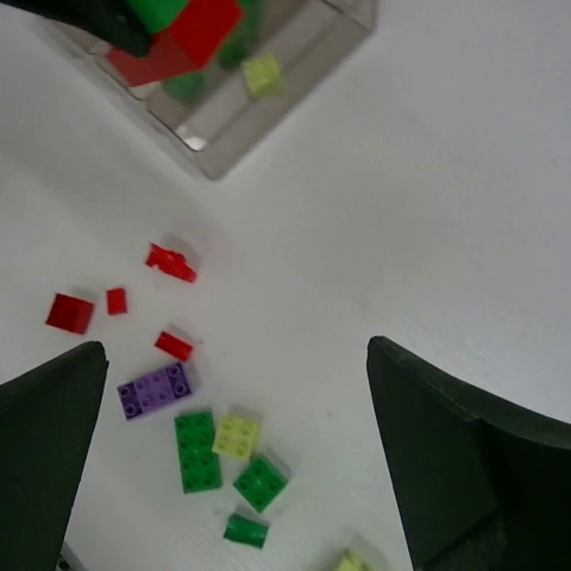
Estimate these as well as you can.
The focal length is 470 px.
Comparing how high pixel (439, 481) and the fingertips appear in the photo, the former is lower.
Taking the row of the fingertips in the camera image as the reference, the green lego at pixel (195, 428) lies below it.
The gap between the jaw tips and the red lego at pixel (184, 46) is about 11.1 centimetres.
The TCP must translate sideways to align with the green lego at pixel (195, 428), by 4.2 centimetres left.
